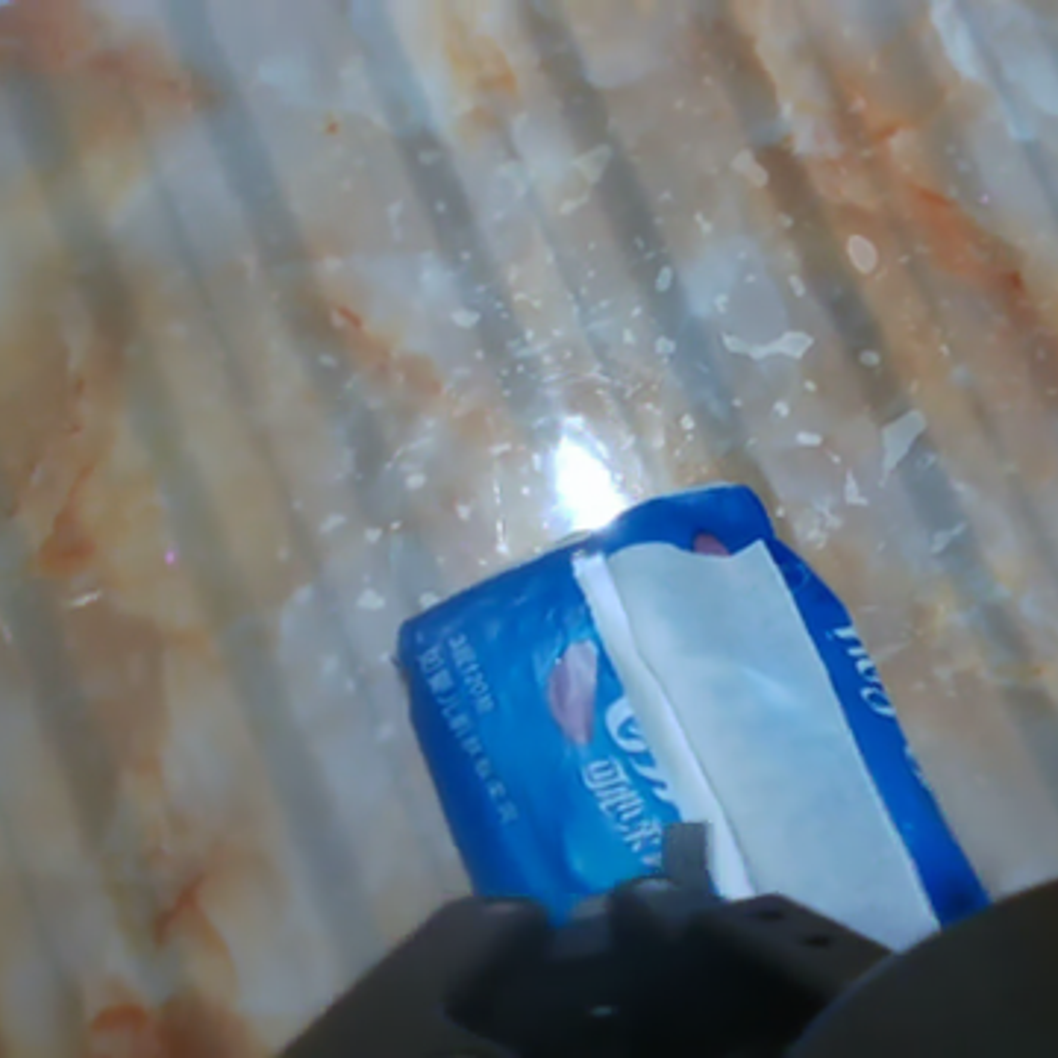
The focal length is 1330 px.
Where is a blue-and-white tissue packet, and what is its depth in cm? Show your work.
Position in the image: (645, 686)
Edge pixels: (471, 870), (876, 675)
Apparent span = √((876 − 471)² + (870 − 675)²) = 449 px
Actual span ≈ 10.5 cm
Depth = focal length × actual span / apparent span = 1330 × 10.5 / 449 = 31.1 cm
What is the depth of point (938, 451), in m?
0.361
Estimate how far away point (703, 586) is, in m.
0.296
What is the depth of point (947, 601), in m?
0.355
